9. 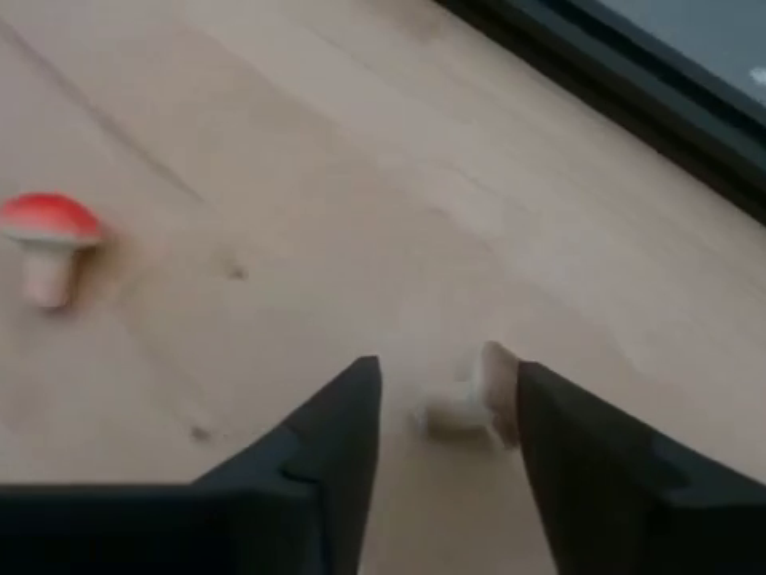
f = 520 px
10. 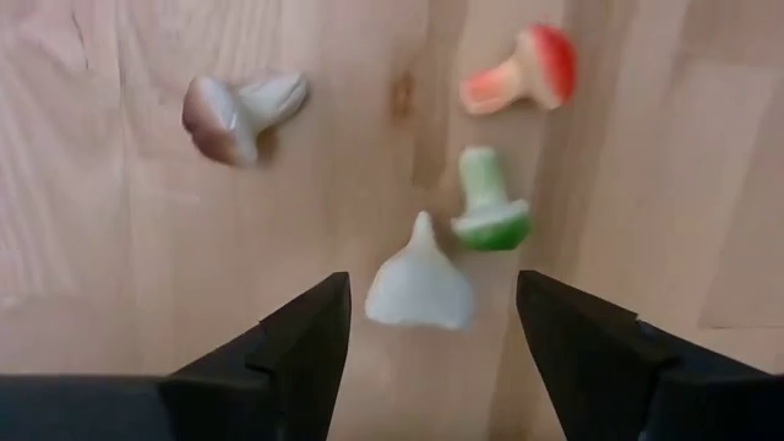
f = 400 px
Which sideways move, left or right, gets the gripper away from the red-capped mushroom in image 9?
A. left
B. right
B.
